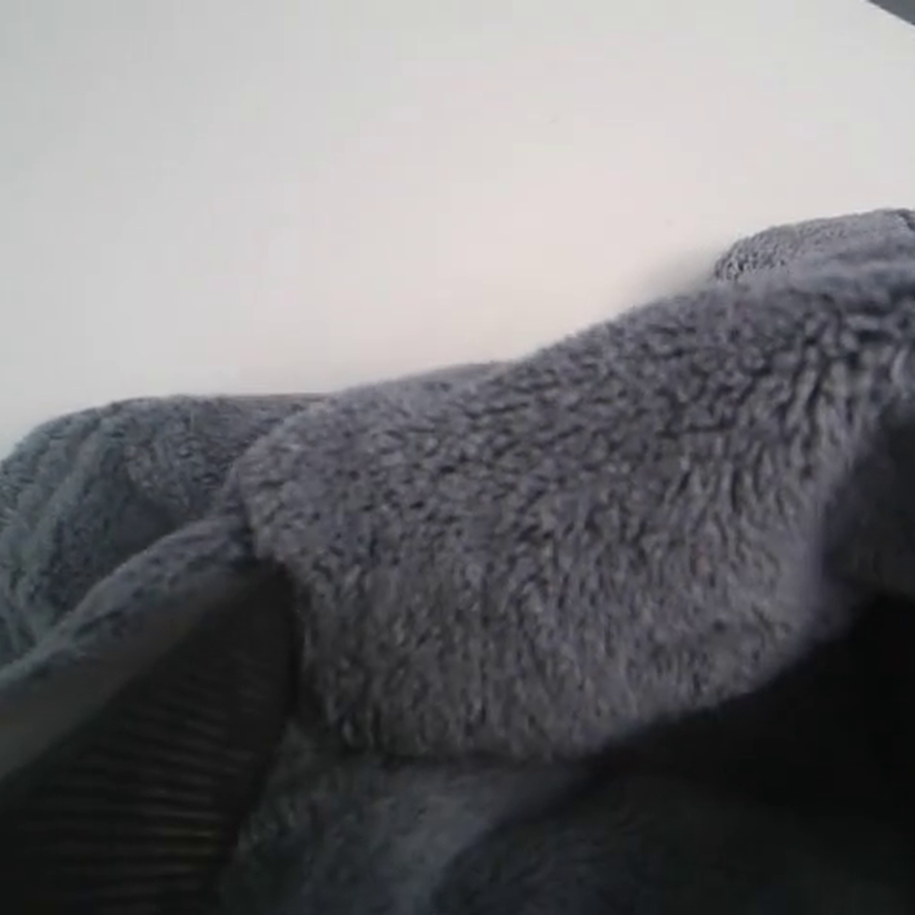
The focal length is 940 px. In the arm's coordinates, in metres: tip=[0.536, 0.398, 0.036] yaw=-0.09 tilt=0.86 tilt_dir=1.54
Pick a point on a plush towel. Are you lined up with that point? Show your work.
Plush towel: at (593, 572)
Where the gripper would land if it went straight down: (584, 684)
Error right in the picture ≈ 0.002 m
Error up in the picture ≈ 0.003 m
Picture right, in the arm's axes = (cos(yaw), sin(yaw)) = (cos(-0.09), sin(-0.09)) = (0.996, -0.090)
Picture up, in the arm's axes = (-sin(yaw), cos(yaw)) = (0.090, 0.996)
Move = error right × picture right + error up × picture up = 0.002 × (0.996, -0.090) + 0.003 × (0.090, 0.996) = (0.002, 0.003) m
Target = tip + move = (0.536, 0.398) + (0.002, 0.003) = (0.538, 0.401) m
Length of the move = √(0.002² + 0.003²) = 0.004 m
Lined up (within 0.02 m)? 0.004 < 0.02, so yes
